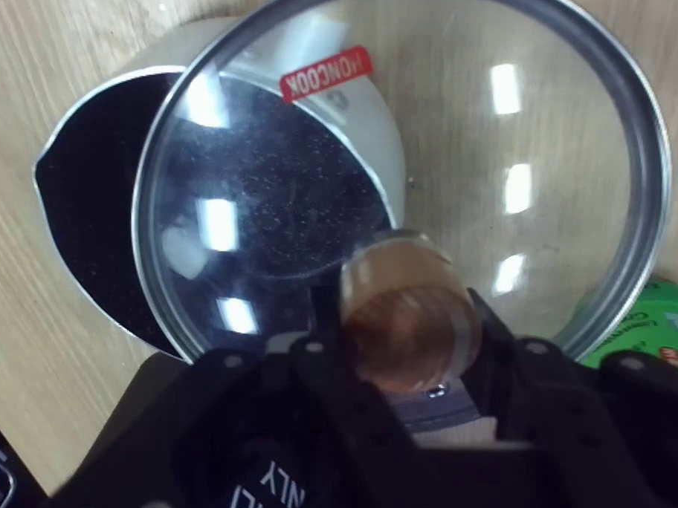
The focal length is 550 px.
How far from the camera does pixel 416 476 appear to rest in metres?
0.078

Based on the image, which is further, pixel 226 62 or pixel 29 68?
pixel 29 68

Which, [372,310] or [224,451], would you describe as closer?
[224,451]

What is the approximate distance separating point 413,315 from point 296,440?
43 mm

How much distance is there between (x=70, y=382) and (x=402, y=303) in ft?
1.381

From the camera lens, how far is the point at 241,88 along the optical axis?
0.171m

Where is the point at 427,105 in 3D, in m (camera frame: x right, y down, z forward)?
(0.044, -0.075, 0.279)

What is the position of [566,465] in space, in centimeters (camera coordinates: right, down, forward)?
(3.4, 3.2, 8.4)

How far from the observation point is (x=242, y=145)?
179mm

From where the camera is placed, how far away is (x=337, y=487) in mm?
86

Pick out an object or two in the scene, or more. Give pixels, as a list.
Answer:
- lid (403, 174)

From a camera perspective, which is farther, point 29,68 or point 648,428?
point 29,68

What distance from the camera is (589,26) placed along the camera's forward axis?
162 millimetres

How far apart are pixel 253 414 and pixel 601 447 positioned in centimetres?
6.5

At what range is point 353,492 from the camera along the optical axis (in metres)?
0.082

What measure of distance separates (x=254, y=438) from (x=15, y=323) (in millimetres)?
393

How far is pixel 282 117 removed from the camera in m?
0.176

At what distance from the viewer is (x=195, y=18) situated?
26.6cm
